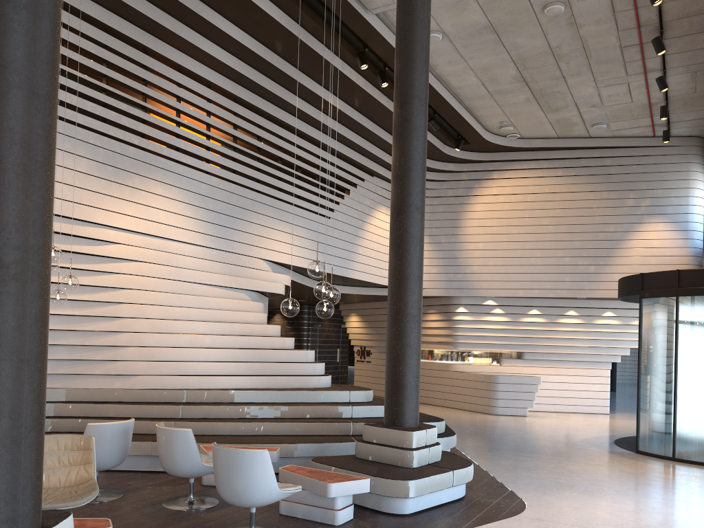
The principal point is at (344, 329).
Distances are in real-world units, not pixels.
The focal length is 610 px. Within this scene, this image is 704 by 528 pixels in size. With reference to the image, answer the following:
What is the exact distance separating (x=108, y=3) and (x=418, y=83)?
12.3 ft

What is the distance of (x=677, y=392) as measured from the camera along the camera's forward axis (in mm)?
8765

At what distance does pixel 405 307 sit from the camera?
6362mm

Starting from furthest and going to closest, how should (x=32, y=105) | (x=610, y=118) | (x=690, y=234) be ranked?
(x=690, y=234) > (x=610, y=118) > (x=32, y=105)

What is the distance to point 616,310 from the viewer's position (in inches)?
556

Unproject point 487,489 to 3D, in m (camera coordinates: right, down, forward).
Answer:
(1.58, 1.78, 6.75)

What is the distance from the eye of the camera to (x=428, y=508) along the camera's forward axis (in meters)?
5.89

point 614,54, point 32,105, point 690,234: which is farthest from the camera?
point 690,234

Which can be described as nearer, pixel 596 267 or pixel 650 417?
pixel 650 417

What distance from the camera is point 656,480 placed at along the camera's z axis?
292 inches

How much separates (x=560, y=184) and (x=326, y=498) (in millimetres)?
10716

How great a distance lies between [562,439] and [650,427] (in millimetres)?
1649

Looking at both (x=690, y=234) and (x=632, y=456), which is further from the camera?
(x=690, y=234)

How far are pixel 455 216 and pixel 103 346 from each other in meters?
9.01

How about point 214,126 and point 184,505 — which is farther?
point 214,126

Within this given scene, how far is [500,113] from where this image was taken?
39.0ft

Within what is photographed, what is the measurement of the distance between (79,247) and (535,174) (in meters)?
10.2

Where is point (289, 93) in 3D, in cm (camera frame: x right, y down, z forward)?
(-90, -380, 975)

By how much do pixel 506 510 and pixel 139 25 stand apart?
7.06 meters

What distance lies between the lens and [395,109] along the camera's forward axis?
6.50 m

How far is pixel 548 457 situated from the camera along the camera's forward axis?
874 cm

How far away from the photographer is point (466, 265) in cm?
1416

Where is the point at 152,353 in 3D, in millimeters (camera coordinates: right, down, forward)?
(-2449, 299, 7733)
